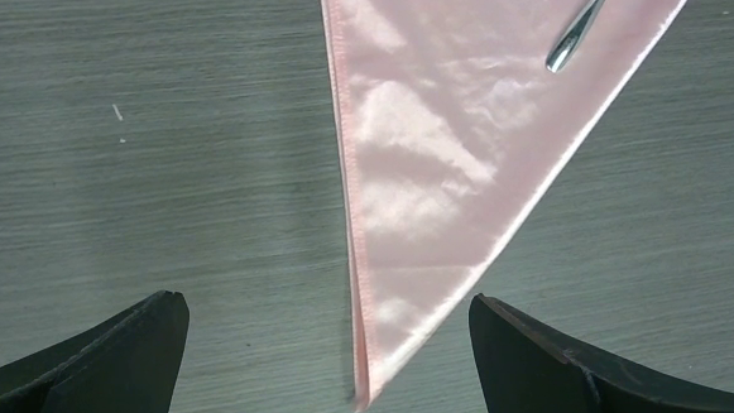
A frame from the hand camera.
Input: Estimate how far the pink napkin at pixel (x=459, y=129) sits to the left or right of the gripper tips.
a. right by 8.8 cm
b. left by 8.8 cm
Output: a
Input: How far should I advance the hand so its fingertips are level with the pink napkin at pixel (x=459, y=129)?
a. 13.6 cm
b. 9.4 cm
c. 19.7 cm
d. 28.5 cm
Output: c
